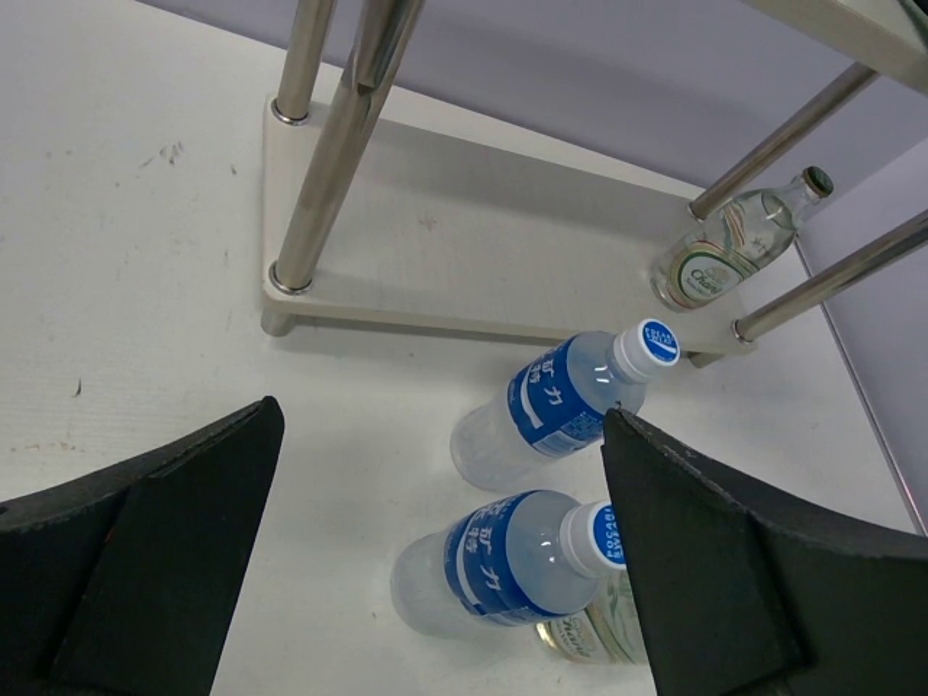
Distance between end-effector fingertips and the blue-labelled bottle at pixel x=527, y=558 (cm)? 14 cm
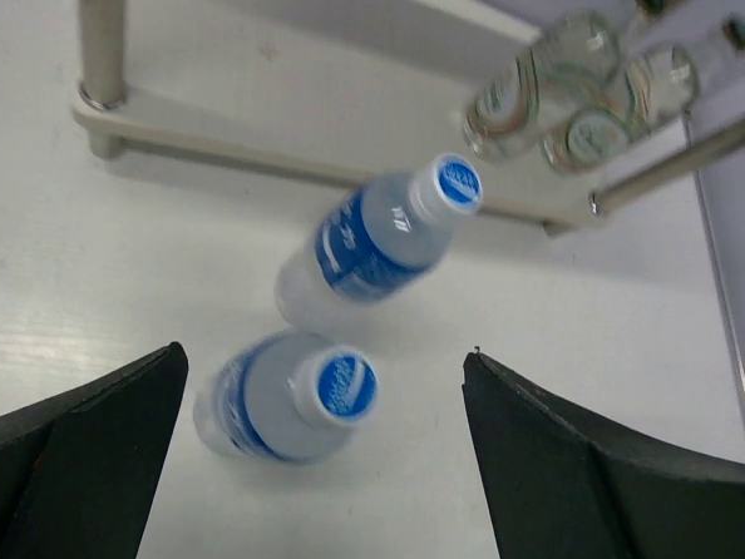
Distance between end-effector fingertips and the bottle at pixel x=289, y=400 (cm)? 6 cm
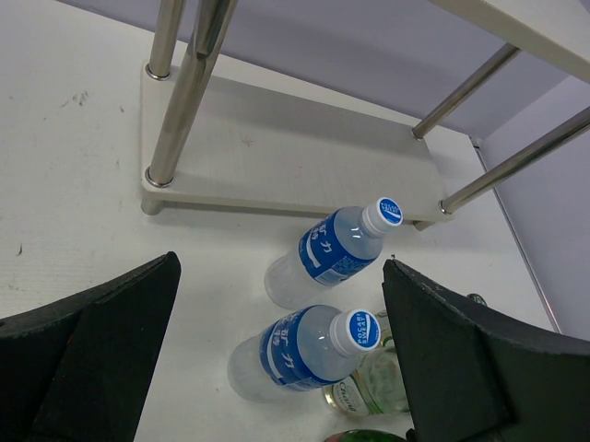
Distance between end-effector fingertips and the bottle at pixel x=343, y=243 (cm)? 20 cm
